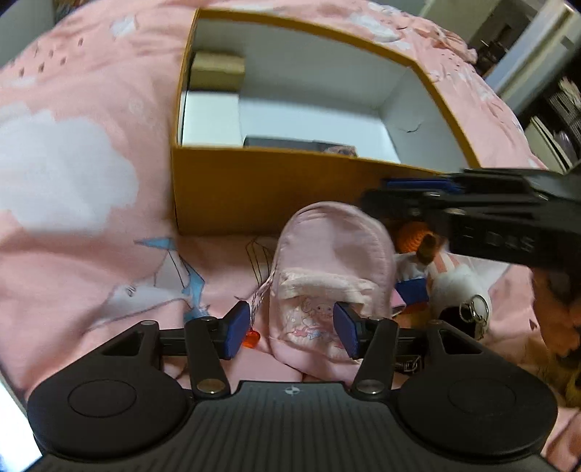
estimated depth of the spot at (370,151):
34.5 cm.
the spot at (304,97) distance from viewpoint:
34.2 cm.
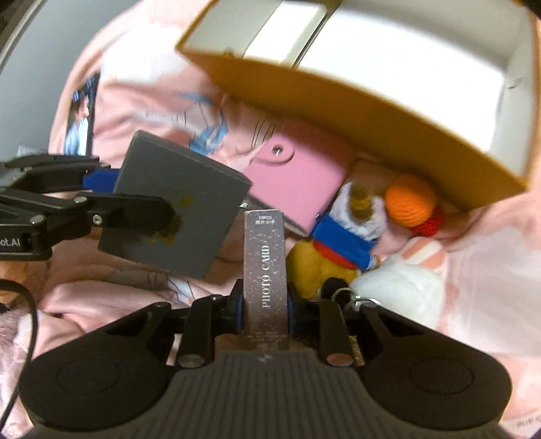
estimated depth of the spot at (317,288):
20.5 cm.
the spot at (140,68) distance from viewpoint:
22.7 cm.
